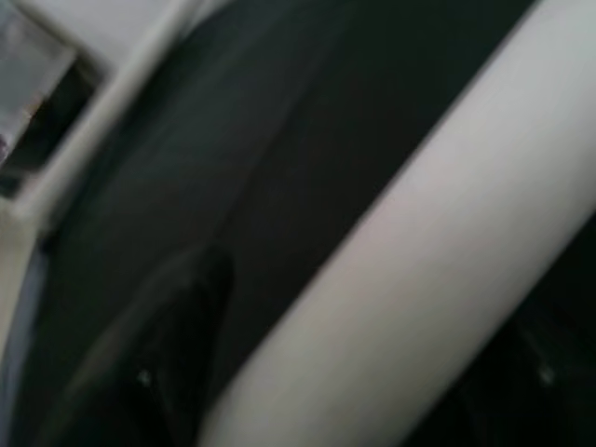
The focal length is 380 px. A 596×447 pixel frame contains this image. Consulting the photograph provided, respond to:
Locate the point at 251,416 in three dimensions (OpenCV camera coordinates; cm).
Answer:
(-0.8, 3.7, 7.0)

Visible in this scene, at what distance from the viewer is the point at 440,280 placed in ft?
0.22

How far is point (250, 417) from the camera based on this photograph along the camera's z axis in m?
0.07

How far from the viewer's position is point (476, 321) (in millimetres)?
64

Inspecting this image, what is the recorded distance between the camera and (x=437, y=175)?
7.4cm

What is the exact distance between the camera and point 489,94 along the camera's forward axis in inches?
3.05

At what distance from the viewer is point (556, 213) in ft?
0.22

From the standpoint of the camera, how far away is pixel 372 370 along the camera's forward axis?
0.07 meters

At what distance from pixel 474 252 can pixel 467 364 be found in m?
0.02

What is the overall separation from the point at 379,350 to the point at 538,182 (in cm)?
4.2

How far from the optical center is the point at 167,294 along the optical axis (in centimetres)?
6.9

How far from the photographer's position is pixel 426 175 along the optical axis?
0.08 meters

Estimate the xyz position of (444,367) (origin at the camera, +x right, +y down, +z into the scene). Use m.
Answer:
(0.026, 0.026, 0.065)

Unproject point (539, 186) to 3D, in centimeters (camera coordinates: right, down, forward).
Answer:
(4.4, -0.5, 6.8)

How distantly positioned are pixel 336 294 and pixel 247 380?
2.4 cm
